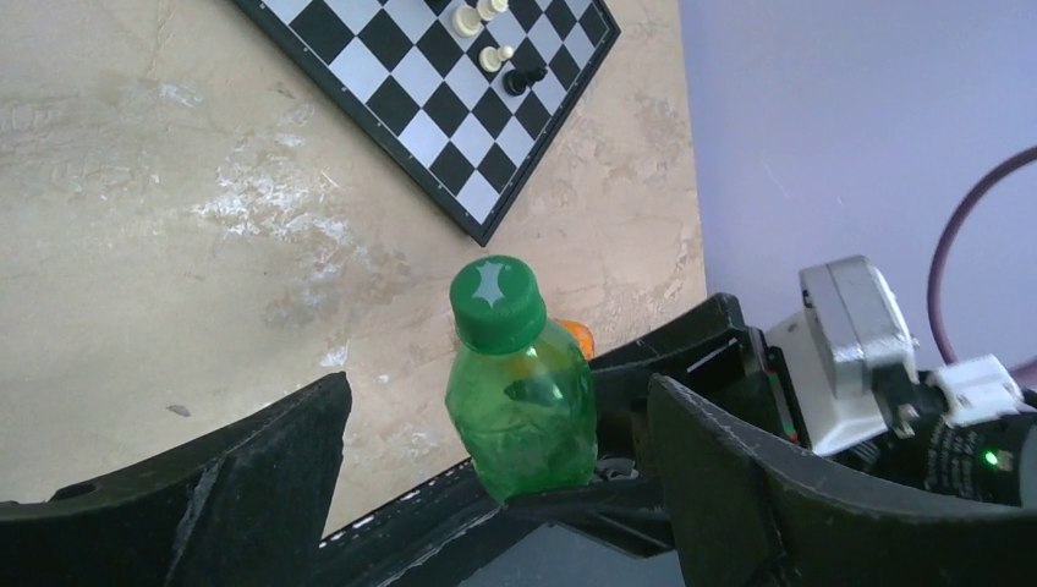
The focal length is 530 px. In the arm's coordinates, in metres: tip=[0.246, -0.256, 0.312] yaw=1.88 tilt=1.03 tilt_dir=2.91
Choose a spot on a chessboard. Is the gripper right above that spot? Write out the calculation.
Chessboard: at (379, 49)
Going straight down, the gripper lands at: (238, 325)
Offset right in the image ≈ 0.093 m
Offset up in the image ≈ 0.214 m
Image right, in the arm's axes = (cos(yaw), sin(yaw)) = (cos(1.88), sin(1.88)) = (-0.304, 0.953)
Image up, in the arm's axes = (-sin(yaw), cos(yaw)) = (-0.953, -0.304)
Move = offset right × image right + offset up × image up = 0.093 × (-0.304, 0.953) + 0.214 × (-0.953, -0.304) = (-0.232, 0.024) m
Goal = tip + move = (0.246, -0.256) + (-0.232, 0.024) = (0.014, -0.232) m
Length of the move = √((-0.232)² + 0.024²) = 0.233 m
Lined up (within 0.02 m)? 0.233 ≥ 0.02, so no
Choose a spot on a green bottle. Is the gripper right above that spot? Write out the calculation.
Green bottle: at (520, 388)
Going straight down, the gripper lands at: (238, 325)
Offset right in the image ≈ 0.037 m
Offset up in the image ≈ -0.010 m
Image right, in the arm's axes = (cos(yaw), sin(yaw)) = (cos(1.88), sin(1.88)) = (-0.304, 0.953)
Image up, in the arm's axes = (-sin(yaw), cos(yaw)) = (-0.953, -0.304)
Move = offset right × image right + offset up × image up = 0.037 × (-0.304, 0.953) + (-0.010) × (-0.953, -0.304) = (-0.002, 0.038) m
Goal = tip + move = (0.246, -0.256) + (-0.002, 0.038) = (0.244, -0.218) m
Length of the move = √((-0.002)² + 0.038²) = 0.038 m
Lined up (within 0.02 m)? 0.038 ≥ 0.02, so no
